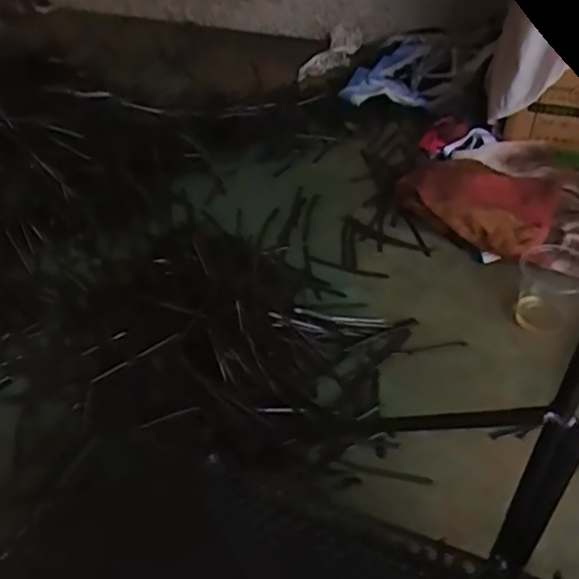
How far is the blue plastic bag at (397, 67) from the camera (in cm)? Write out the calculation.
Opposite edges: (355, 70), (453, 75)
Actual size: about 15.7 cm
Apparent size = sqrt((453 - 355)^2 + (75 - 70)^2) = 98 px
Focal length: about 600 px
Depth = focal length * actual size / apparent size = 600 * 15.7 / 98 = 96.1 cm
